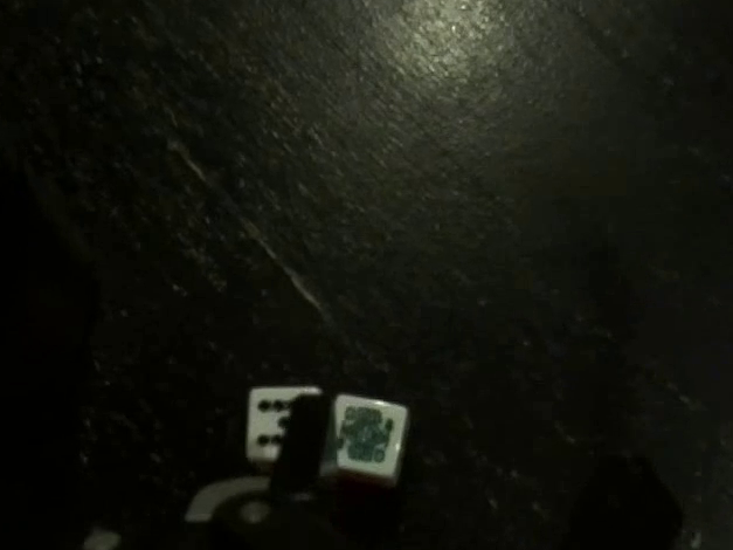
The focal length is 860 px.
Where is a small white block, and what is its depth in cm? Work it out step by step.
Pixel: (368, 420)
Opposite edges: (358, 480), (373, 399)
Size in pixels = √((373 - 358)² + (480 - 399)²) = 82 px
Actual size ≈ 1.7 cm
Distance = focal length × actual size / size in pixels = 860 × 1.7 / 82 = 17.8 cm
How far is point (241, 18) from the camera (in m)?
0.238
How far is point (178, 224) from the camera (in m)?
0.217
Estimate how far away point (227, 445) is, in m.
0.198
